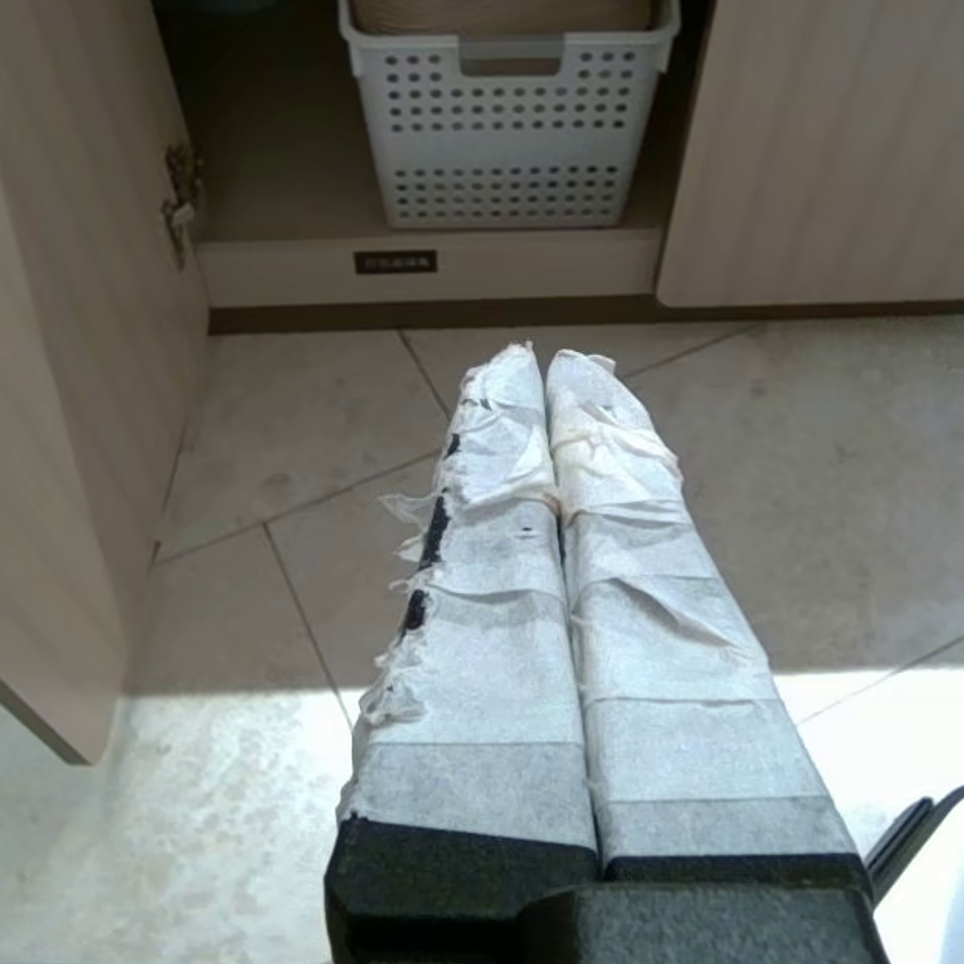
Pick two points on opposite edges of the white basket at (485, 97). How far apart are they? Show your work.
Actual size ≈ 24.2 cm
Edges: (366, 120), (666, 63)
Apparent size = sqrt((666 - 366)^2 + (120 - 63)^2) = 305 px
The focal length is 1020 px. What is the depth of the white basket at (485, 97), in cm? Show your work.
Distance = focal length * actual size / apparent size = 1020 * 24.2 / 305 = 80.9 cm
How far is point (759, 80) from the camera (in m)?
0.71
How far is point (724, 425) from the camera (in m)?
0.90
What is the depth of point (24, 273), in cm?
56.4
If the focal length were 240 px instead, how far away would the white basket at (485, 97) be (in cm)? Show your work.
Distance = focal length * actual size / apparent size = 240 * 24.2 / 305 = 19.0 cm
